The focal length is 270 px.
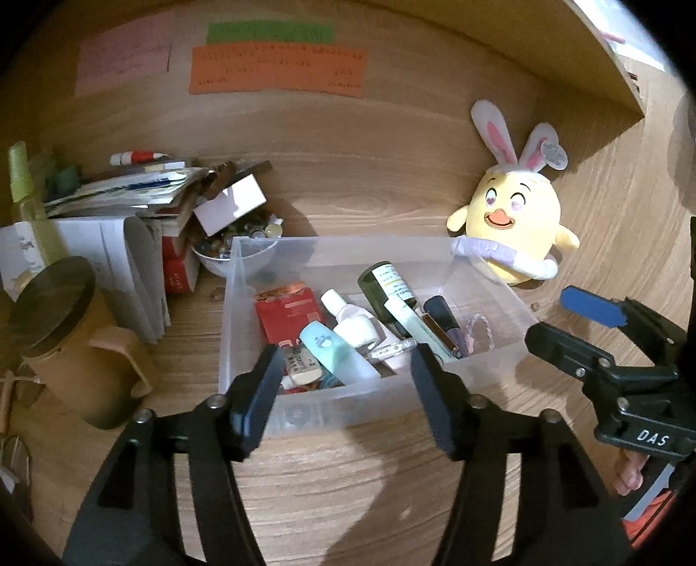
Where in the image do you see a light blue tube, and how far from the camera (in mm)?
[331,348], 196 mm

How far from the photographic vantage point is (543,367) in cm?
24.8

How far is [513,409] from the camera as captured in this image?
20.5 cm

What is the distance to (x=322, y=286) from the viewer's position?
0.29 m

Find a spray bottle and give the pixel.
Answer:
(25, 196)

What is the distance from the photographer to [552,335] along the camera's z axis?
0.348ft

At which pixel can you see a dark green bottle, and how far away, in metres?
[387,279], 0.256 metres

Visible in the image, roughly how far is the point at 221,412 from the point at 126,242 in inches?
6.38

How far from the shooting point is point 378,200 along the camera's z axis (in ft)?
1.23

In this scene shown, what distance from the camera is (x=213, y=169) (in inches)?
10.80

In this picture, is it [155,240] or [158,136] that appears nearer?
[155,240]

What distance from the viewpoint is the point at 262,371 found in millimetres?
91

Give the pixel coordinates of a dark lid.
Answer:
(57, 321)

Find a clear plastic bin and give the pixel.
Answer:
[339,243]

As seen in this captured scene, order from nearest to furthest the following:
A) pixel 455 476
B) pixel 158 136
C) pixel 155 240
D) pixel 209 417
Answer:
pixel 209 417, pixel 455 476, pixel 155 240, pixel 158 136

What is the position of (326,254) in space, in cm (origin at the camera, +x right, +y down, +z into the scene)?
(-2.1, -2.6, 26.4)

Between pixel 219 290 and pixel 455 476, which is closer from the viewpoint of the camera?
pixel 455 476

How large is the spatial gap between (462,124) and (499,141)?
0.06 metres

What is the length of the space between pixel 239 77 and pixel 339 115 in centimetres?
13.3

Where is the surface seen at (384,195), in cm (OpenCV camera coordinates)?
(5.4, -12.4, 37.2)

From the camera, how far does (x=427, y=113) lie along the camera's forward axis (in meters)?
0.30

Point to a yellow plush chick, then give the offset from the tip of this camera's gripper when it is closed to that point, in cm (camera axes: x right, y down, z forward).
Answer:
(514, 217), offset (22.4, -12.0, 17.1)

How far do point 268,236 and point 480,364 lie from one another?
0.24m
